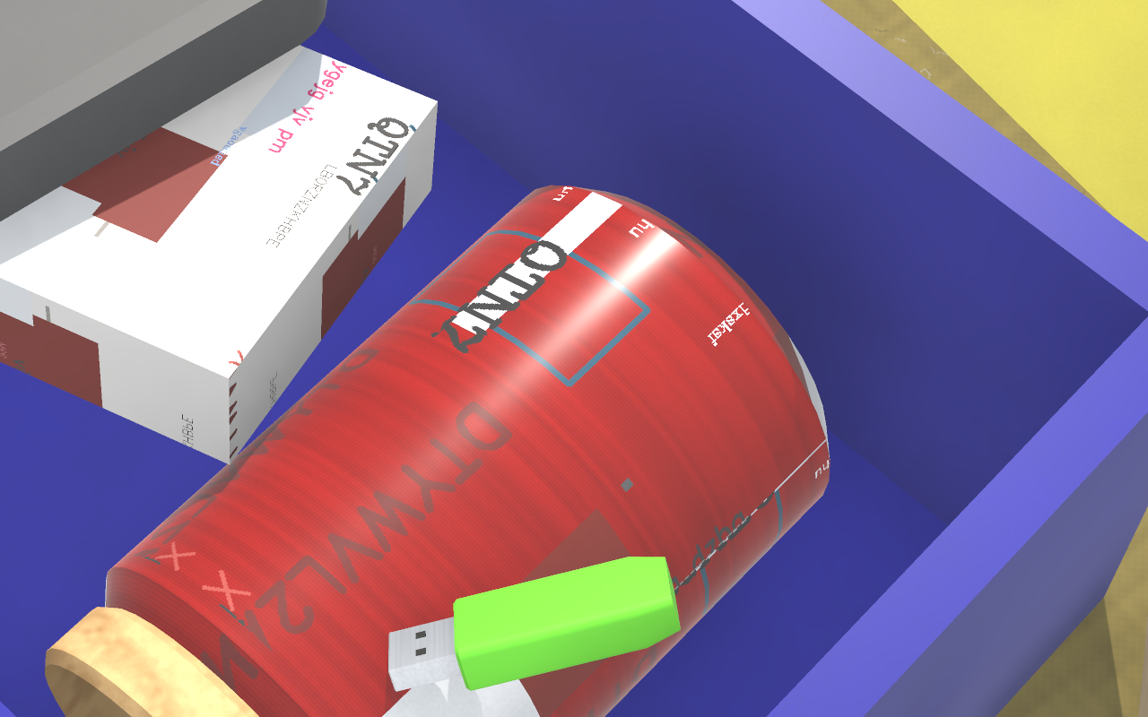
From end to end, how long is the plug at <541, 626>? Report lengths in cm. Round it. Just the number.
5
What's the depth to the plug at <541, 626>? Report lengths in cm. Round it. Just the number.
44
